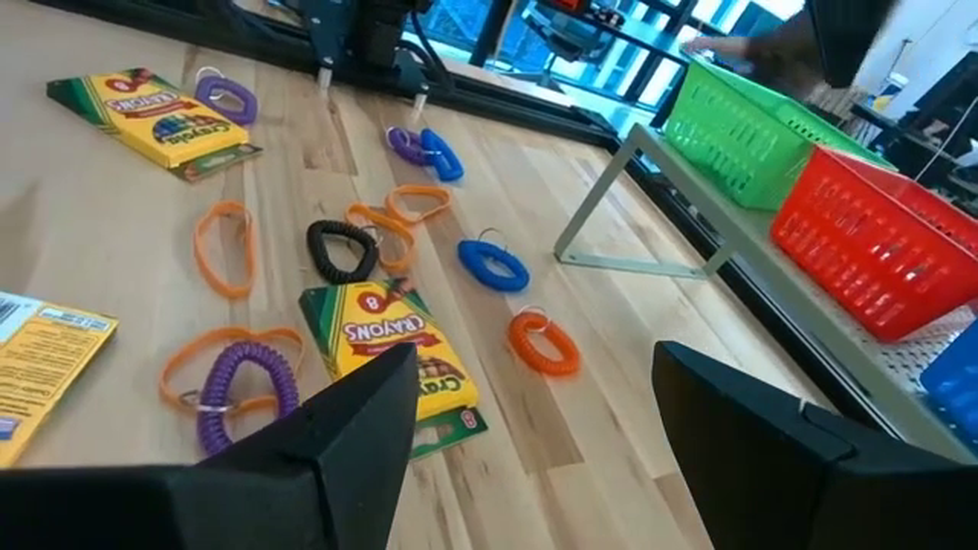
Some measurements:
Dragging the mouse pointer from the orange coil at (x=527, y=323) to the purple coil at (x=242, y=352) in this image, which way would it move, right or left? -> Left.
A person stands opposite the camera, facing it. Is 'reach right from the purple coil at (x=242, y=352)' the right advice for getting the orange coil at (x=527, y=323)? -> No.
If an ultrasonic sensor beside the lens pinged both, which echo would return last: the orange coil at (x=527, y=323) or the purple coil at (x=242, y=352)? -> The orange coil.
